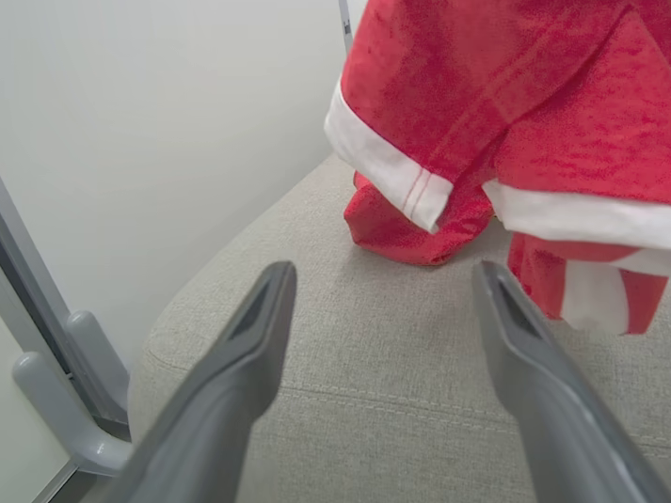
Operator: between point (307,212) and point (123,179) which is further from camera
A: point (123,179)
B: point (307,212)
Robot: A
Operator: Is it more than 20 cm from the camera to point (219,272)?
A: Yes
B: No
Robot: A
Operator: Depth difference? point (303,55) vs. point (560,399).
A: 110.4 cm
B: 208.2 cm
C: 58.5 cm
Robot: A
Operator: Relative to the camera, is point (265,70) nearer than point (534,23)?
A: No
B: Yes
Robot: A
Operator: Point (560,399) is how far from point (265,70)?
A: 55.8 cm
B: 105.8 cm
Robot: B
